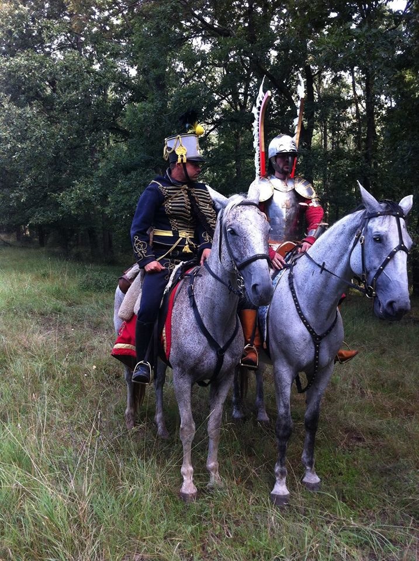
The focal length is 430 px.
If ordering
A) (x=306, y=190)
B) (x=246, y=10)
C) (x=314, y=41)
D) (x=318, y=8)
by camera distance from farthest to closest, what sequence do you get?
(x=246, y=10) → (x=314, y=41) → (x=318, y=8) → (x=306, y=190)

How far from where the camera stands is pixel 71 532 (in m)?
2.71

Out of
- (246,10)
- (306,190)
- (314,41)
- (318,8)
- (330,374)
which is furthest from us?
(246,10)

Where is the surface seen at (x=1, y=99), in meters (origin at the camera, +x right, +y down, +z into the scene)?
(-6.18, -5.37, 12.76)

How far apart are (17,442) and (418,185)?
724 cm

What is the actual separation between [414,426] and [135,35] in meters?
11.3

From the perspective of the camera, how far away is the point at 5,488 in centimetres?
305

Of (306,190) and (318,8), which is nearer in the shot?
(306,190)

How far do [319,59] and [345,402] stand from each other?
509 centimetres

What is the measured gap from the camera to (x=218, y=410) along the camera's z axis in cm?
351

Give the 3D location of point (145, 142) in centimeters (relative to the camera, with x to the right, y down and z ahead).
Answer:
(-174, -378, 1174)

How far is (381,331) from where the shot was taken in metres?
7.96

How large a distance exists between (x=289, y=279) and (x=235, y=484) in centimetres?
172

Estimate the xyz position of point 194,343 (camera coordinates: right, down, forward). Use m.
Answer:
(-0.12, 0.49, 3.29)

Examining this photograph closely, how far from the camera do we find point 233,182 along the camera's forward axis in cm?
1149

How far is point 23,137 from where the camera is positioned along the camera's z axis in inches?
498

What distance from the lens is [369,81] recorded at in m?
10.2

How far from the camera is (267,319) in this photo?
12.3ft

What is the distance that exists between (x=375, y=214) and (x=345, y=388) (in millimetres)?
3219

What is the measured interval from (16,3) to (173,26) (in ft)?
24.1

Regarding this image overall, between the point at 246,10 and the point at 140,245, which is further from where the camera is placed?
the point at 246,10

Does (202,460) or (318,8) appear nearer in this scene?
(202,460)

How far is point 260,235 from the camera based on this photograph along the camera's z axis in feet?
9.25
